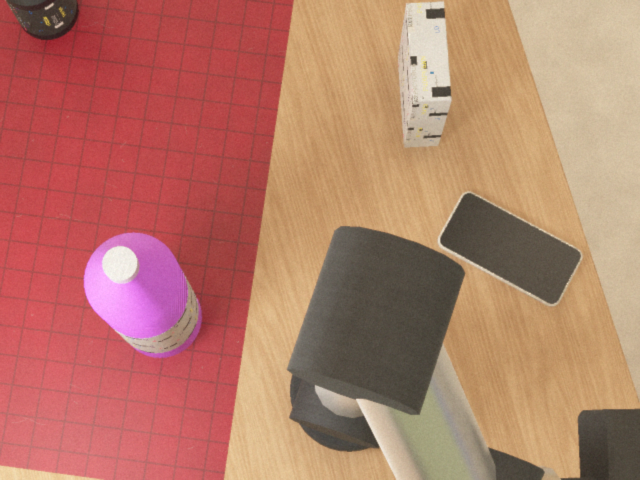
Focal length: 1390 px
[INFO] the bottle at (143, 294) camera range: 1.2 metres
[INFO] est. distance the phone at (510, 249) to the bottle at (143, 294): 0.5 metres
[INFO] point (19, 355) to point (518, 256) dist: 0.5 metres
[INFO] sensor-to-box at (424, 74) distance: 1.4 metres
